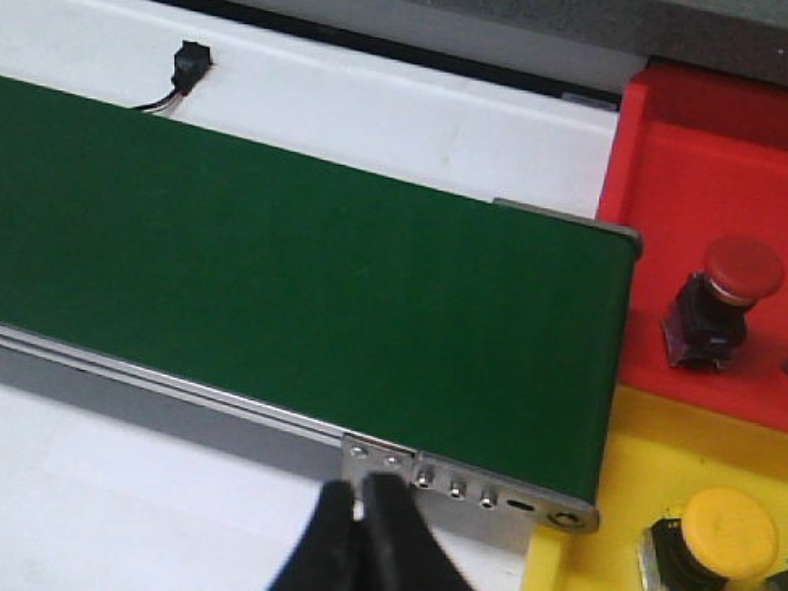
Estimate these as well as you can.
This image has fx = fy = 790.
How far laterally do the gripper fingers have to travel to be aligned with the yellow button at <727, 528>? (Unit: mm)
right 141
if the hand moves 190mm straight ahead, does it still fall short of the red button at <741, 265>
Reply YES or NO.
YES
how much left or right till im lined up with the red button at <741, 265>
(Unit: mm)
right 178
If we only count the gripper's forward direction, how far is the yellow button at <727, 528> from the fingertips? (Unit: mm)
171
